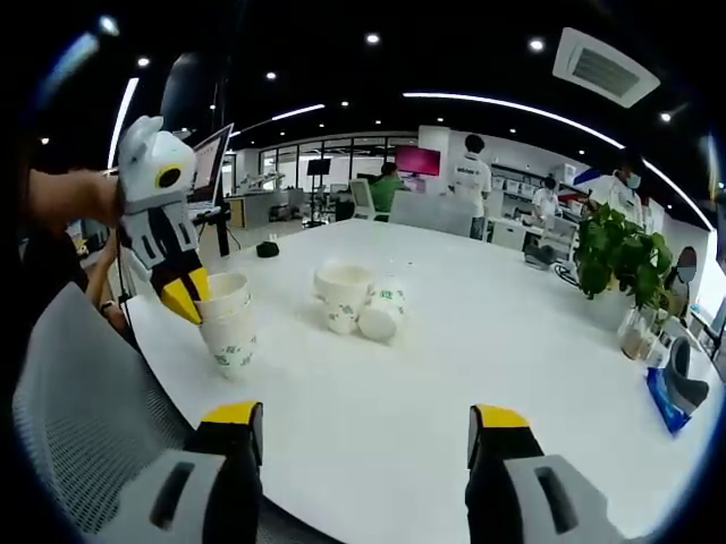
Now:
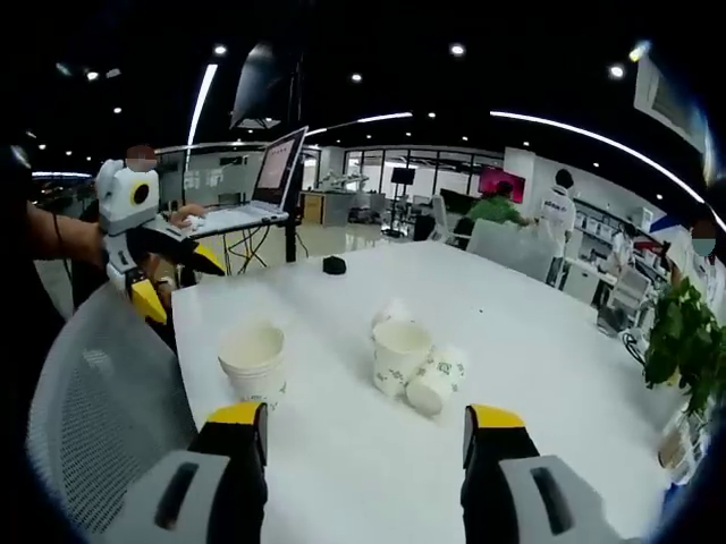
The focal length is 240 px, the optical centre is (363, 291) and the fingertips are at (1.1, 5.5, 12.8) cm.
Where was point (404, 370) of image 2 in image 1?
[353, 304]
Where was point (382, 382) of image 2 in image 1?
[335, 321]
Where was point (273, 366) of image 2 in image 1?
[242, 317]
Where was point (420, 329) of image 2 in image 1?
[360, 268]
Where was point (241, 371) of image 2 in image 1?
[212, 319]
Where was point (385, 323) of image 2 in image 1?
[328, 268]
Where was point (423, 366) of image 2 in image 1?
[368, 299]
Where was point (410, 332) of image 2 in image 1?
[352, 269]
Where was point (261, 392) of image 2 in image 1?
[235, 342]
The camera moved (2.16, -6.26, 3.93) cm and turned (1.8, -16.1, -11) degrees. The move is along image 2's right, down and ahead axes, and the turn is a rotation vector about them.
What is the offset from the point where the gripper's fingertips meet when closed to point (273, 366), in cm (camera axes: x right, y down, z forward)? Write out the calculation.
In image 1: (242, 317)
Lens distortion: too large to triangulate
Estimated depth ≈ 20.2 cm
Right of the camera ≈ -8.2 cm
Down from the camera ≈ 6.9 cm
Offset = (right, down, depth) - fingertips = (-8.2, 6.9, 20.2) - (1.1, 5.5, 12.8) = (-9.3, 1.4, 7.4) cm
Is that point where the fingertips would close? no
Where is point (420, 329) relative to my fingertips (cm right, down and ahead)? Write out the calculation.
In image 1: (360, 268)
Lens distortion: small
Without the rotation = (360, 268) rotated by (-1.8, 16.1, 11) degrees = (433, 281)
Disparity in y = 281 - 329 = -48 px
Pixels from centre = 281 - 291 = -10 px
Depth = (focal length * move down - pixels from centre * move ahead) / disparity = (240 * (-6.26) - (-10) * 3.93) / (-48) = (-1502.4 - (-39.3)) / (-48) = -1463.1 / (-48) = 30.5 cm
Right of the camera ≈ 7.4 cm
Down from the camera ≈ 4.9 cm
Offset = (right, down, depth) - fingertips = (7.4, 4.9, 30.5) - (1.1, 5.5, 12.8) = (6.3, -0.6, 17.7) cm
Is that point where the fingertips would close? no
